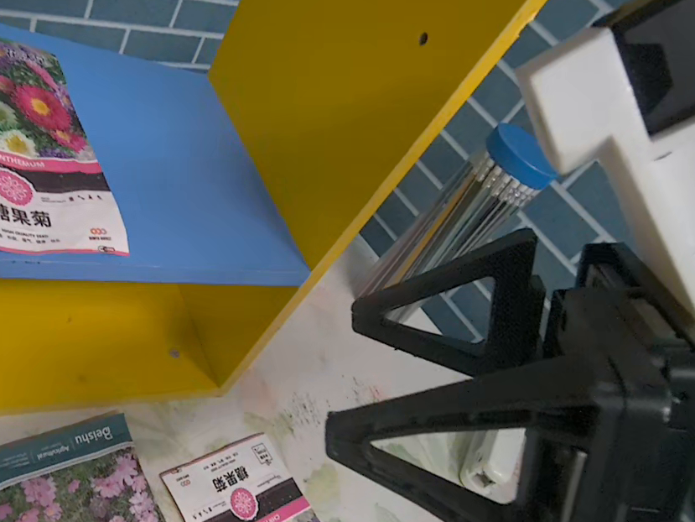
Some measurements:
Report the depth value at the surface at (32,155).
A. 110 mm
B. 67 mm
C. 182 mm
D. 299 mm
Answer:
D.
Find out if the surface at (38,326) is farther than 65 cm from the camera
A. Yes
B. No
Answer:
B.
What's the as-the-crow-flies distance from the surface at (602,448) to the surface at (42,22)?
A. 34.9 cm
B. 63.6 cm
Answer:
B.
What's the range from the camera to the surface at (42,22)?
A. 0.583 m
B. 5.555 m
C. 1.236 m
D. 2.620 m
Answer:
A.
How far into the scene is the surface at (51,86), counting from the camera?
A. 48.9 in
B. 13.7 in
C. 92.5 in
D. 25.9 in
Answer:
B.
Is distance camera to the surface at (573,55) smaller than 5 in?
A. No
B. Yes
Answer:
A.
